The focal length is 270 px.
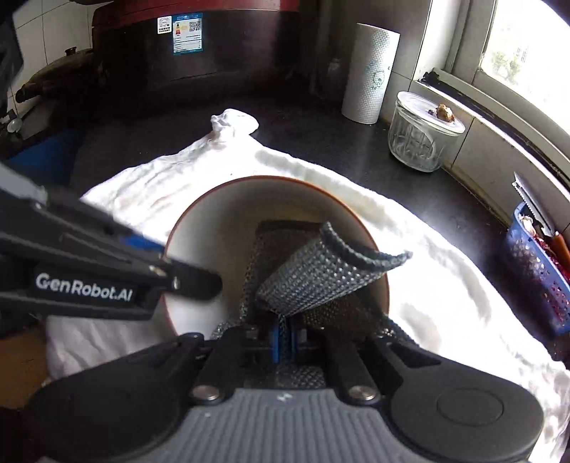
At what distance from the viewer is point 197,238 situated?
12.2 centimetres

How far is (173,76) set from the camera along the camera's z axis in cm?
31.7

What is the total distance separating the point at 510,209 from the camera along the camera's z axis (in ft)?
0.87

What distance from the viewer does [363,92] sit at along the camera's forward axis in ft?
1.19

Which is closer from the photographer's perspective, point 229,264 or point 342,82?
point 229,264

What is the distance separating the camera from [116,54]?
0.824ft

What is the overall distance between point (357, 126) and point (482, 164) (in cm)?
20.9

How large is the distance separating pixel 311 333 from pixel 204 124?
0.35 meters

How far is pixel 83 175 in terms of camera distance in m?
0.26

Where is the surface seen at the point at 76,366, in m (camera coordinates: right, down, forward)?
(-0.143, 0.079, 0.127)

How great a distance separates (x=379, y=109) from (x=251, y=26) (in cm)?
25.6

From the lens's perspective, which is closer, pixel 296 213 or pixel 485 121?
pixel 296 213

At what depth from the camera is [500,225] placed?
0.27m

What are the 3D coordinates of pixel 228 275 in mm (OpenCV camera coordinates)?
(-29, 13, 133)

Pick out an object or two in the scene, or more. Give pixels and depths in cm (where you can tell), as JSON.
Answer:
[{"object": "bowl", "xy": [214, 221], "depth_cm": 12.1}, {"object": "towel", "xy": [445, 271], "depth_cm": 20.9}, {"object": "dark red appliance", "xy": [200, 43], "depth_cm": 28.7}, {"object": "dark mesh cloth", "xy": [321, 274]}]

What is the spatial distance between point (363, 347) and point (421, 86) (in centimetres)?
43.1

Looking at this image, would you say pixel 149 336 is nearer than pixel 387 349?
No

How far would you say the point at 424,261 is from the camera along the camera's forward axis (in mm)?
214
